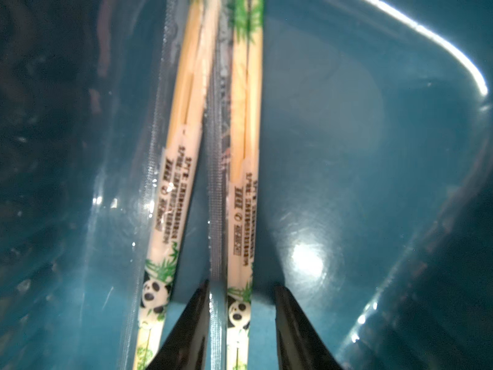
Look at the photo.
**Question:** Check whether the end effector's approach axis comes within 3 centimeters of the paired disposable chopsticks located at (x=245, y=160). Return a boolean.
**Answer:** false

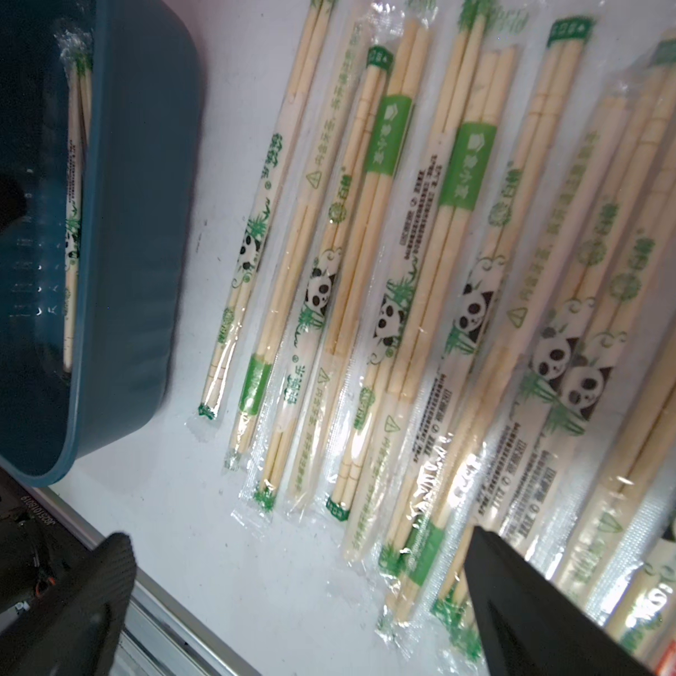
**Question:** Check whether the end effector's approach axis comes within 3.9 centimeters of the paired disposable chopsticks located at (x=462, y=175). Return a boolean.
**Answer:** false

